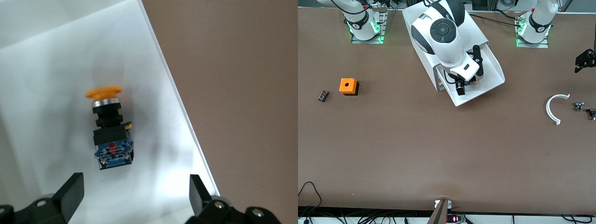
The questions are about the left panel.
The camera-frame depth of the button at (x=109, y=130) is eighteen centimetres.
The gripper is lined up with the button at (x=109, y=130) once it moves three centimetres to the left and four centimetres up.
